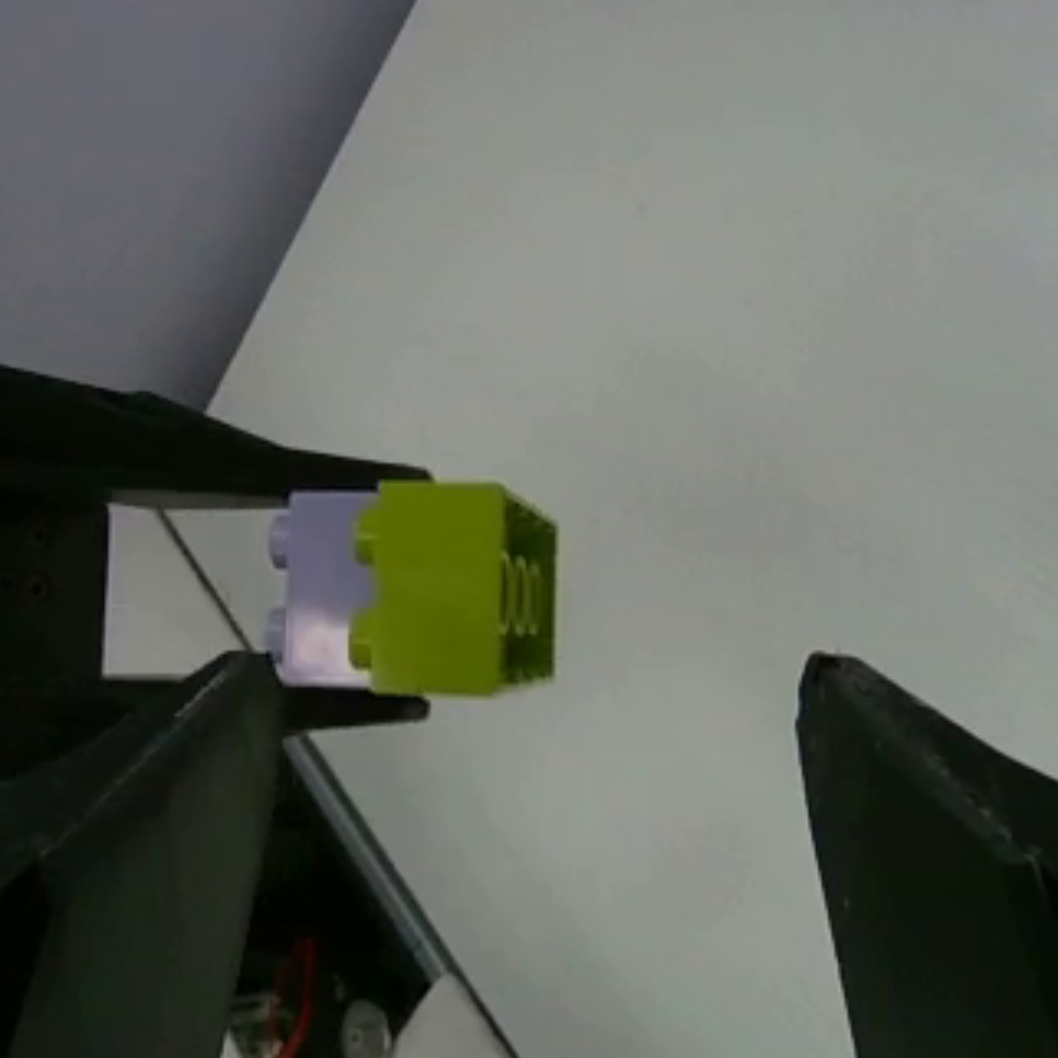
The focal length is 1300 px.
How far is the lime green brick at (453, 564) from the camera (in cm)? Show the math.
True size ≈ 3.1 cm
Endpoints: (453, 484), (453, 691)
Size in pixels = 691 − 484 = 207 px
Distance from the camera = focal length × true size / size in pixels = 1300 × 3.1 / 207 = 19.5 cm
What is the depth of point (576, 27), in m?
0.580
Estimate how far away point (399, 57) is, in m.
0.673
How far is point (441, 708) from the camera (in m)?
0.557
